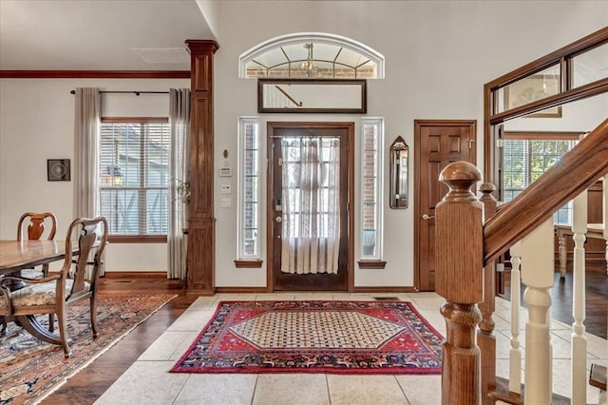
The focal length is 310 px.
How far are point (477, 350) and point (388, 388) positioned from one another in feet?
4.94

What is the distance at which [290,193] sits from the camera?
4.04 meters

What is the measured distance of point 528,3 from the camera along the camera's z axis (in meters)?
3.89

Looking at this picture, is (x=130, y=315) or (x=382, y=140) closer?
(x=130, y=315)

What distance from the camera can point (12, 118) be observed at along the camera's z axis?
15.6ft

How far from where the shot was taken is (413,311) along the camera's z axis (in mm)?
3346

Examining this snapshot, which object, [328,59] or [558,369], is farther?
[328,59]

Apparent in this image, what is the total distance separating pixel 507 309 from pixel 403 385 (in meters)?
2.14

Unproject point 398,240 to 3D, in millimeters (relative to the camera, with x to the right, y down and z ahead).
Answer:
(1229, 488, 4035)

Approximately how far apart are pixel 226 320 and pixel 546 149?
20.6 ft

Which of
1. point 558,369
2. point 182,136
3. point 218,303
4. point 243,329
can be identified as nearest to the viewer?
point 558,369

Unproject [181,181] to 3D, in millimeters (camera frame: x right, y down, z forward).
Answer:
(-1813, -317, 4609)

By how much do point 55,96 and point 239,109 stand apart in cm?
314

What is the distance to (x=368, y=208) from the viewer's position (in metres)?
4.07

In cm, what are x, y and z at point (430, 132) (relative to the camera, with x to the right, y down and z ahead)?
(166, -91, 406)

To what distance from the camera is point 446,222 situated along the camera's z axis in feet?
2.45

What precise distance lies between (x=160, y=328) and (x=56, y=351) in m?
0.77

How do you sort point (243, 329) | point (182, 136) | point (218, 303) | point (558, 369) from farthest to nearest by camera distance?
point (182, 136), point (218, 303), point (243, 329), point (558, 369)

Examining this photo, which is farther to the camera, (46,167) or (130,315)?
(46,167)

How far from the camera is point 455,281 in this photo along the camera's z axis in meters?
0.73

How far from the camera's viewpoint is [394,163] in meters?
4.01

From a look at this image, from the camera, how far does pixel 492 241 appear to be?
2.32 ft

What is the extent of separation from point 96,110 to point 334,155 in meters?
3.66
